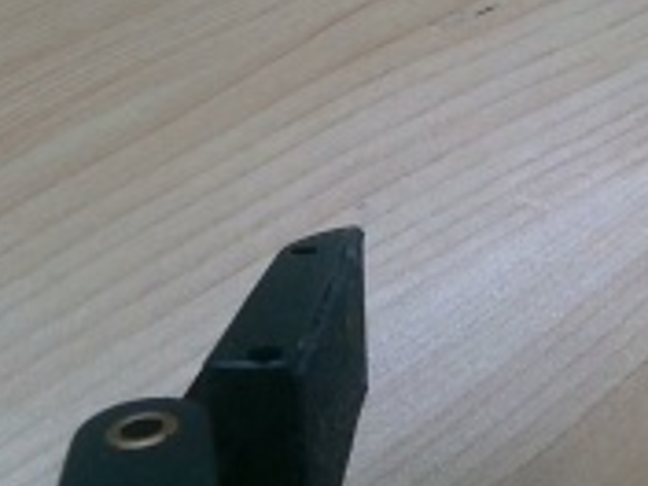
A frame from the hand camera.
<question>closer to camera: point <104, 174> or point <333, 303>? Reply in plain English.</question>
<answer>The closer one is point <333, 303>.</answer>
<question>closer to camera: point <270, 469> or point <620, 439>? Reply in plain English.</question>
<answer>The closer one is point <270, 469>.</answer>
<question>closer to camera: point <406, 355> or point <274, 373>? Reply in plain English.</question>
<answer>The closer one is point <274, 373>.</answer>
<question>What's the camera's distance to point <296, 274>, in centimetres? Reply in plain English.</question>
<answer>Roughly 9.3 centimetres.</answer>
